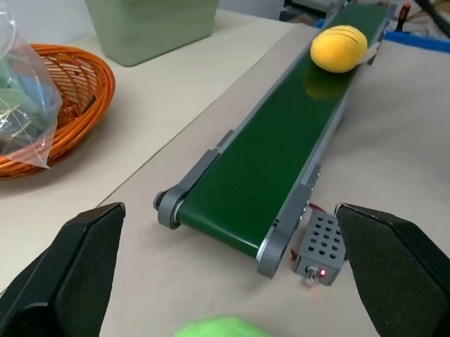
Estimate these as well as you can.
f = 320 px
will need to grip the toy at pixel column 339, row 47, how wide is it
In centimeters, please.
6.9 centimeters
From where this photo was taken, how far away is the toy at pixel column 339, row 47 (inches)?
16.6 inches
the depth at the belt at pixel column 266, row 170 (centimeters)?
30.4 centimeters
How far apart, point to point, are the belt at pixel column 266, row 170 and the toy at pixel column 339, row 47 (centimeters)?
24.3 centimeters
